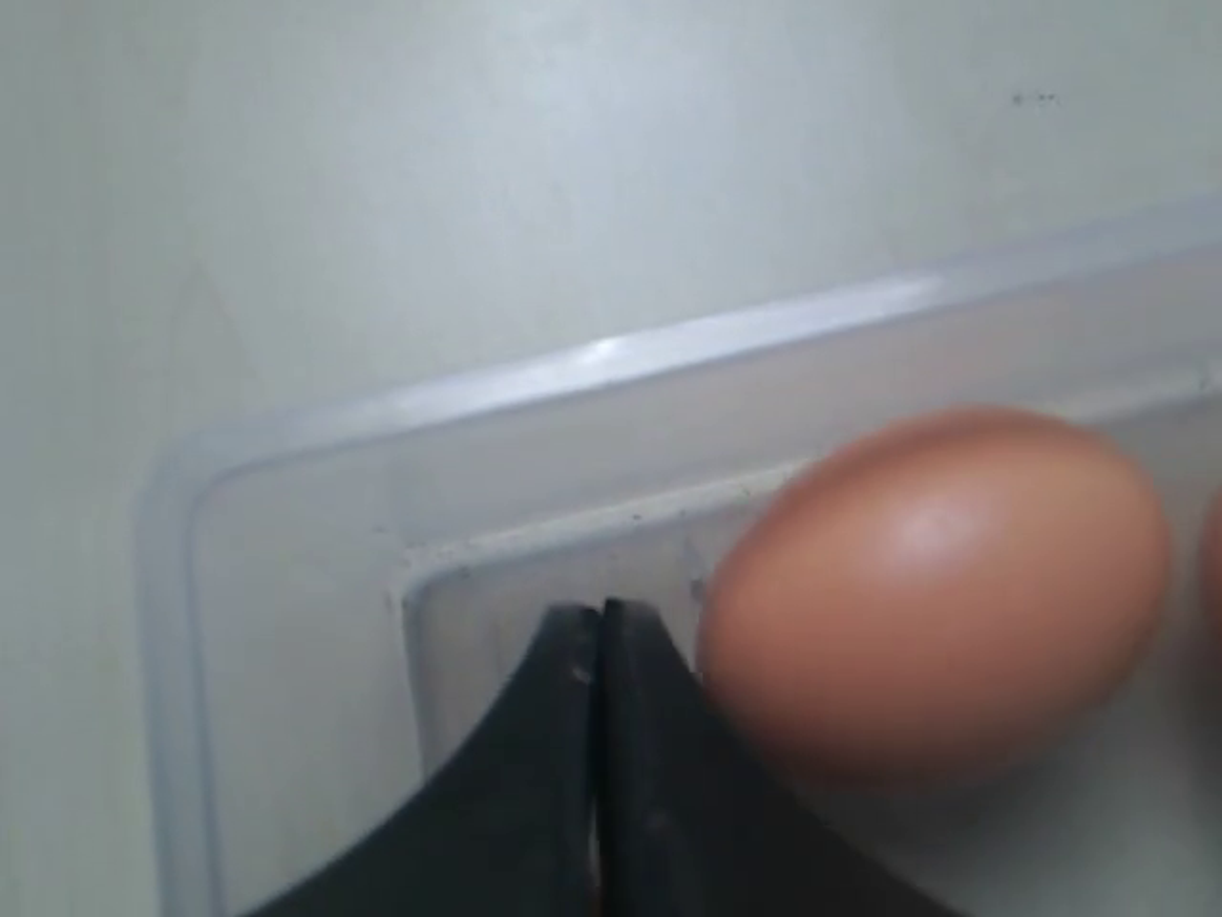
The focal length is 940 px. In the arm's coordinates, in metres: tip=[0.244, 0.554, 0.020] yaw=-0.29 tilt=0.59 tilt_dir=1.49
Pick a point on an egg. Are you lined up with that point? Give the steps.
Egg: at (936, 593)
Where the gripper would land: (625, 660)
Gap right in the image ≈ 0.038 m
Gap up in the image ≈ 0.009 m
Image right, in the arm's axes = (cos(yaw), sin(yaw)) = (cos(-0.29), sin(-0.29)) = (0.958, -0.286)
Image up, in the arm's axes = (-sin(yaw), cos(yaw)) = (0.286, 0.958)
Move = gap right × image right + gap up × image up = 0.038 × (0.958, -0.286) + 0.009 × (0.286, 0.958) = (0.039, -0.002) m
Goal = tip + move = (0.244, 0.554) + (0.039, -0.002) = (0.283, 0.552) m
Length of the move = √(0.039² + (-0.002)²) = 0.039 m
Lined up (within 0.02 m)? 0.039 ≥ 0.02, so no
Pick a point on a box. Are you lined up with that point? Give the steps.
Box: at (573, 363)
Where the gripper would land: (625, 660)
Gap right in the image ≈ -0.009 m
Gap up in the image ≈ 0.048 m
Image right, in the arm's axes = (cos(yaw), sin(yaw)) = (cos(-0.29), sin(-0.29)) = (0.958, -0.286)
Image up, in the arm's axes = (-sin(yaw), cos(yaw)) = (0.286, 0.958)
Move = gap right × image right + gap up × image up = -0.009 × (0.958, -0.286) + 0.048 × (0.286, 0.958) = (0.005, 0.049) m
Goal = tip + move = (0.244, 0.554) + (0.005, 0.049) = (0.249, 0.603) m
Length of the move = √(0.005² + 0.049²) = 0.049 m
Lined up (within 0.02 m)? 0.049 ≥ 0.02, so no
